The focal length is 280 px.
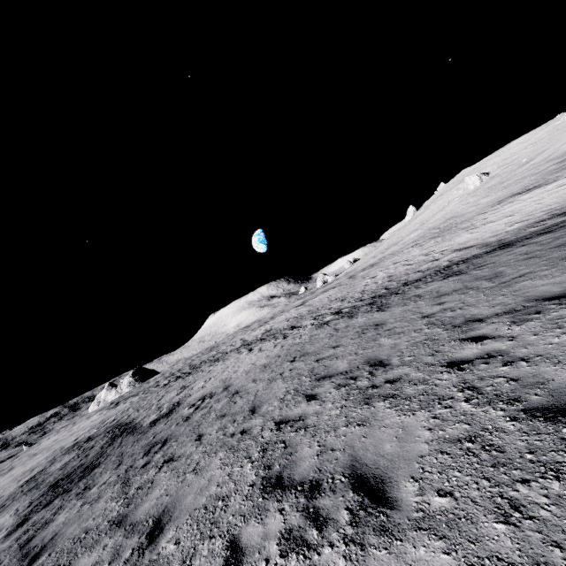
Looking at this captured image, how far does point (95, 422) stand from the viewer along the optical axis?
33.2m

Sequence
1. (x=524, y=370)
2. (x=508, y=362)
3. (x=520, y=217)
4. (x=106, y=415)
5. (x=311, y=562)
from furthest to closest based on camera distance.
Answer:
(x=106, y=415) > (x=520, y=217) > (x=508, y=362) > (x=524, y=370) > (x=311, y=562)

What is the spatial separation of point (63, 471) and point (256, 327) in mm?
42751

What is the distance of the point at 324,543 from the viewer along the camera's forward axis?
318 cm

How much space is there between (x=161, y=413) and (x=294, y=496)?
50.0 feet

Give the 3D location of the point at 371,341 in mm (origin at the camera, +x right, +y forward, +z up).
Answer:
(3018, 9609, -1997)

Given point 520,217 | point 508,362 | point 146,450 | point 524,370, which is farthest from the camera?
point 520,217

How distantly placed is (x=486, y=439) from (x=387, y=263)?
33.6 meters

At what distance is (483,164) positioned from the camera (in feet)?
186

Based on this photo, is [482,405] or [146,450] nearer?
[482,405]

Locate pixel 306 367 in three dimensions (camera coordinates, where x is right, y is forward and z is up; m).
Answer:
(0.88, 10.60, -3.16)

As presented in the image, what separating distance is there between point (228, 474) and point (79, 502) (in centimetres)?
653

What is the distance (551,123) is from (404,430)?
66815mm

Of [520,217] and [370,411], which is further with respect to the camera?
[520,217]

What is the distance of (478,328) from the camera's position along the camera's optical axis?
6512mm

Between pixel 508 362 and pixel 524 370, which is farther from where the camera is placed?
pixel 508 362

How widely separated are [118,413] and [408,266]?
32.3 m

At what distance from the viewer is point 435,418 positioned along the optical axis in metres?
4.26

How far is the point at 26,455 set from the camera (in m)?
36.1

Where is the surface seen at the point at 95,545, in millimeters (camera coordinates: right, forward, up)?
(-3774, 5684, -5266)

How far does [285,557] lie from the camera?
3250 mm

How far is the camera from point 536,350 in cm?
463

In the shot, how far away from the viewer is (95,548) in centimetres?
555
